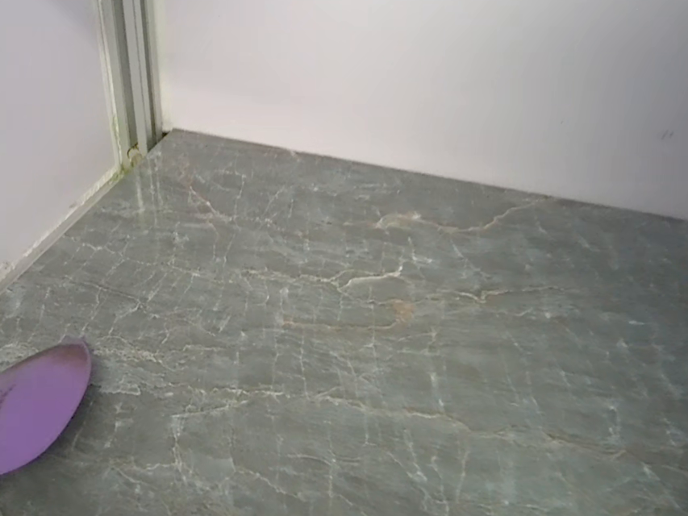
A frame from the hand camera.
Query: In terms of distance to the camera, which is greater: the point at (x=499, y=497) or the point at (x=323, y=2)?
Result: The point at (x=323, y=2)
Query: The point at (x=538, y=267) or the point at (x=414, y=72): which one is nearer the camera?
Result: The point at (x=538, y=267)
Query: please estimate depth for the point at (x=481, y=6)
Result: 406 millimeters
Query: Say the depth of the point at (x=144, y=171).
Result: 408 millimeters
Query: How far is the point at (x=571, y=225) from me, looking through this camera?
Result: 410 millimeters
